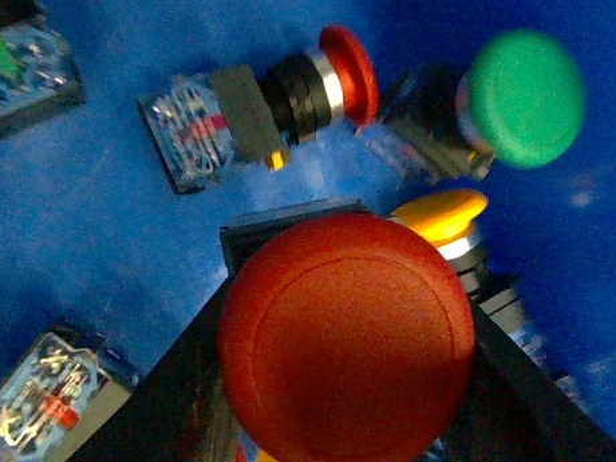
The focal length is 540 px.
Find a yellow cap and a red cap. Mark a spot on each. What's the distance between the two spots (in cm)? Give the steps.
Yellow cap: pixel (442, 217), depth ≈ 18.5 cm
Red cap: pixel (347, 328), depth ≈ 7.8 cm
Offset across the image ≈ 4.6 cm
Depth offset = 18.5 - 7.8 = 10.7 cm
Distance = √(offset across the image² + depth offset²) = √(4.6² + 10.7²) = 11.6 cm
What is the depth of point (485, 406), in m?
0.09
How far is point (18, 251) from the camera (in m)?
0.18
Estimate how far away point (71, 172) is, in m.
0.18
